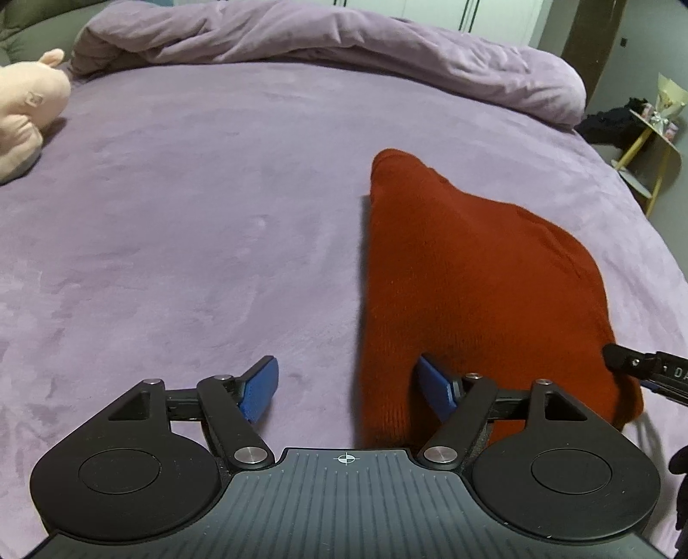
Query: Can you see whether the spot at [222, 333] or the spot at [286, 92] is farther from the camera?
Result: The spot at [286, 92].
Query: Looking at this photo, what's the depth of the spot at [213, 307] (centimetres)?
Result: Roughly 20.9 centimeters.
Query: What's the z-distance of the spot at [181, 186] from the camera (centimetres)?
Result: Roughly 29.5 centimeters.
Query: Please report the distance between the lens and the spot at [538, 432]. Use centimetres.
Result: Roughly 6.1 centimeters.
Query: Assess if the spot at [402, 102] is at a larger distance from the camera than the spot at [154, 157].
Result: Yep.
